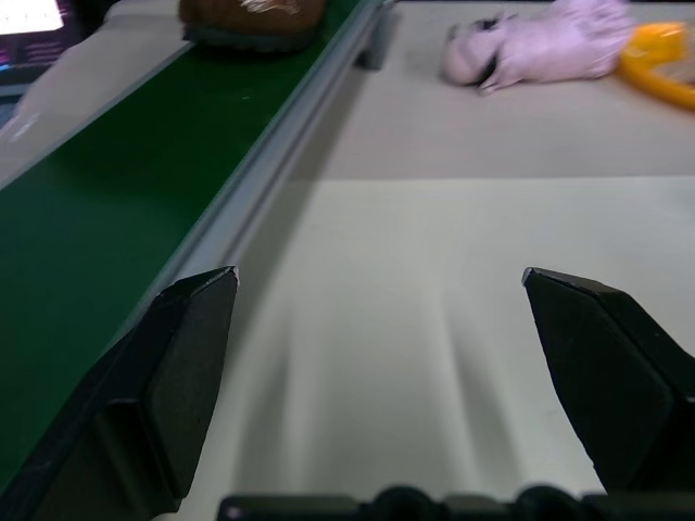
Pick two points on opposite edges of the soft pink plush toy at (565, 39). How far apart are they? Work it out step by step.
Actual size ≈ 16.6 cm
Opposite edges: (444, 57), (632, 30)
Apparent size = √((632 − 444)² + (57 − 30)²) = 190 px
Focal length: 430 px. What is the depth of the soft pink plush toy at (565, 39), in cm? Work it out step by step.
Distance = focal length × actual size / apparent size = 430 × 16.6 / 190 = 37.6 cm
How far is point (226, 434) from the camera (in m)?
0.157
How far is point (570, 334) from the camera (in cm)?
8.5
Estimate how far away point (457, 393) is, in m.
0.172
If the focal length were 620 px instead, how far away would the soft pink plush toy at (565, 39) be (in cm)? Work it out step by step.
Distance = focal length × actual size / apparent size = 620 × 16.6 / 190 = 54.2 cm
